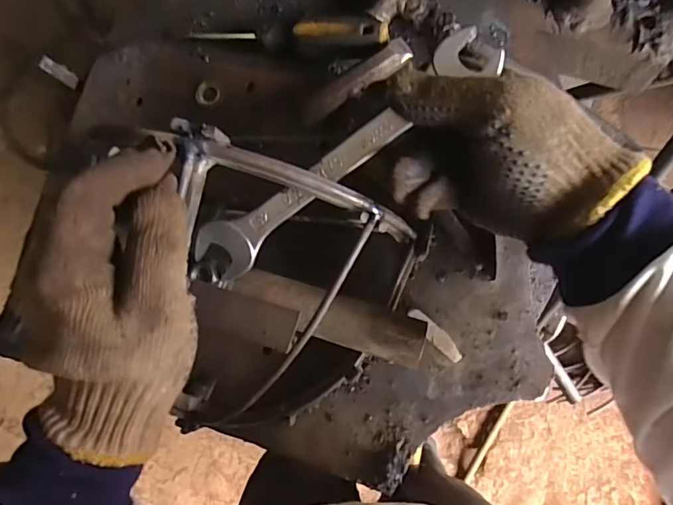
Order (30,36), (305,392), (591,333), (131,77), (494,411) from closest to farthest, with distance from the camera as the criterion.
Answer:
1. (591,333)
2. (305,392)
3. (131,77)
4. (494,411)
5. (30,36)

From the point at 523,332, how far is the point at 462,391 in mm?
61

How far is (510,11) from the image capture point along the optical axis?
397 mm

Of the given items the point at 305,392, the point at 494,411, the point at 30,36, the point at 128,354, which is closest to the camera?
the point at 128,354

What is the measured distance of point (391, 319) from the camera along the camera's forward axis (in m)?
0.324

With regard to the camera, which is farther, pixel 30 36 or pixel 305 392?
pixel 30 36

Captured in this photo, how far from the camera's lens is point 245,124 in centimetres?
38.8

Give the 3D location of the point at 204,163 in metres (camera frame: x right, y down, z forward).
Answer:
(-0.073, -0.049, 0.268)

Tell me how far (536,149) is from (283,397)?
23.8 cm

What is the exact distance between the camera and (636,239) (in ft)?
0.773

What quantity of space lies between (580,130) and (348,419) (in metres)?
0.246

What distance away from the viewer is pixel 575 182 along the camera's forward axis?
244 millimetres

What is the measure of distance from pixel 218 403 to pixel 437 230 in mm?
211

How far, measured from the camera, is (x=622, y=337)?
0.249m

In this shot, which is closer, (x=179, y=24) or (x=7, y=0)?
(x=179, y=24)

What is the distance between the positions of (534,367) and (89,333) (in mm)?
288

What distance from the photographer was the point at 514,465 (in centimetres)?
110.6

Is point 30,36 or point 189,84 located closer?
point 189,84

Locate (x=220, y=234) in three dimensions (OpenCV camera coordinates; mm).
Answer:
(-76, -12, 316)

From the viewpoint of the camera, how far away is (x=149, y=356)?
8.91 inches

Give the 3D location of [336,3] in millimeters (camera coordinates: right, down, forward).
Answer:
(0, -198, 386)

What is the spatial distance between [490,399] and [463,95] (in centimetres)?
21.5

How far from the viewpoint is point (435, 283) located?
362 millimetres
